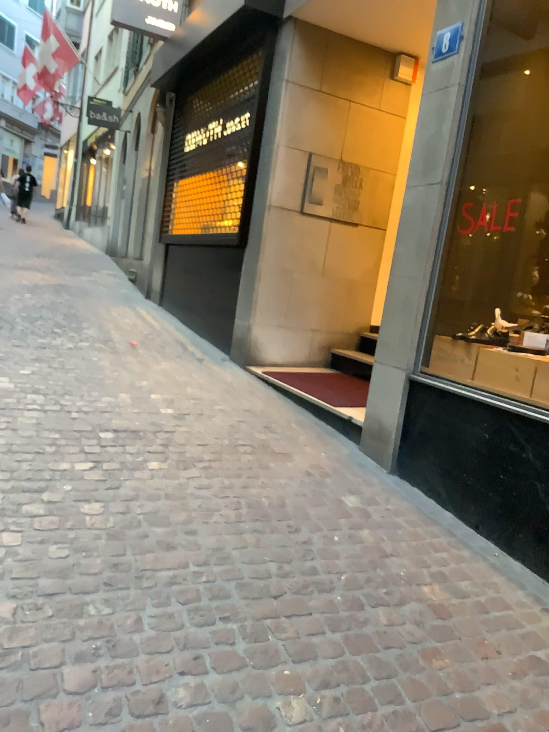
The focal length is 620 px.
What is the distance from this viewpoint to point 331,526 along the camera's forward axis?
2.69 meters

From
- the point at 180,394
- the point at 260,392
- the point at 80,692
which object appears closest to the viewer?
the point at 80,692

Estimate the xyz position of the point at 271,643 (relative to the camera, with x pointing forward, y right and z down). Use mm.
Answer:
(1873, -6, 869)

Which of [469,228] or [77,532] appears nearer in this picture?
[77,532]

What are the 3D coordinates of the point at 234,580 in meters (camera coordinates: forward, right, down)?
(2.16, -0.14, 0.78)

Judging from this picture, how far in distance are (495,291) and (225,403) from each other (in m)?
1.88

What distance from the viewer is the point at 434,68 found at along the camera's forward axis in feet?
11.1

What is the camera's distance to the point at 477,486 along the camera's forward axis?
9.43 ft

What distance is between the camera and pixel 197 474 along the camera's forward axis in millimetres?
3008

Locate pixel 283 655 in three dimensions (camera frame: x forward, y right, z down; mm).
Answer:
(1834, 29, 885)

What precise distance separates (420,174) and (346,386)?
1926 mm

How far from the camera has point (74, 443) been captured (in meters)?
3.14

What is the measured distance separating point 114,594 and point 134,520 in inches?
19.9

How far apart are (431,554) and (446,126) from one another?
2203 mm

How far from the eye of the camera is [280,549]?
243cm

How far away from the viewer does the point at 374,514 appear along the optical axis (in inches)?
113

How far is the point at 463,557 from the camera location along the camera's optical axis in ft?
8.53

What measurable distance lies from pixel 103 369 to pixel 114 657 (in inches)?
118

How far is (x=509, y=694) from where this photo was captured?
1.83m

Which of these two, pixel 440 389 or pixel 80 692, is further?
pixel 440 389

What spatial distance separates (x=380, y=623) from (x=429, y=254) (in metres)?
1.98

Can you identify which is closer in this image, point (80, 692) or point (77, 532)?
point (80, 692)

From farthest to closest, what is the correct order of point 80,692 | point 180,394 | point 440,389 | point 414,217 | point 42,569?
point 180,394
point 414,217
point 440,389
point 42,569
point 80,692
